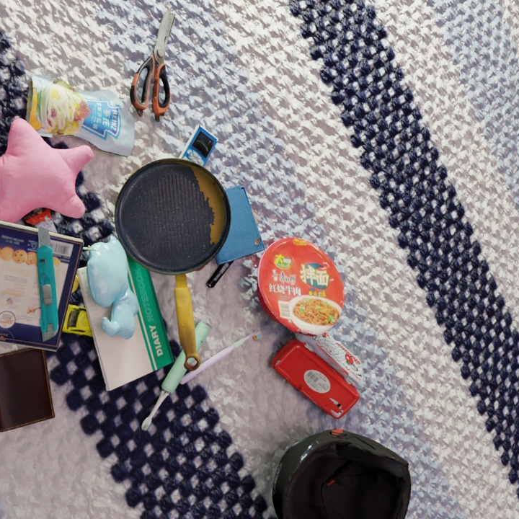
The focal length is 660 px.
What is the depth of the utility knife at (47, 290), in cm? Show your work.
Edges: (42, 226), (49, 340)
Real size across the view ≈ 17.4 cm
Size in pixels = √((49 - 42)² + (340 - 226)²) = 114 px
Distance = focal length · real size / size in pixels = 660 · 17.4 / 114 = 100.7 cm
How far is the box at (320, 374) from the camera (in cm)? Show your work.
Edges: (280, 348), (350, 409)
Real size across the view ≈ 18.3 cm
Size in pixels = √((350 - 280)² + (409 - 348)²) = 93 px
Distance = focal length · real size / size in pixels = 660 · 18.3 / 93 = 129.9 cm
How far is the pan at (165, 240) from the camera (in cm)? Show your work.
Edges: (116, 198), (200, 360)
Real size across the view ≈ 30.8 cm
Size in pixels = √((200 - 116)² + (360 - 198)²) = 182 px
Distance = focal length · real size / size in pixels = 660 · 30.8 / 182 = 111.7 cm
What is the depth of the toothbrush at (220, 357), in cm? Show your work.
Edges: (180, 380), (261, 332)
Real size across the view ≈ 17.3 cm
Size in pixels = √((261 - 180)² + (380 - 332)²) = 94 px
Distance = focal length · real size / size in pixels = 660 · 17.3 / 94 = 121.5 cm
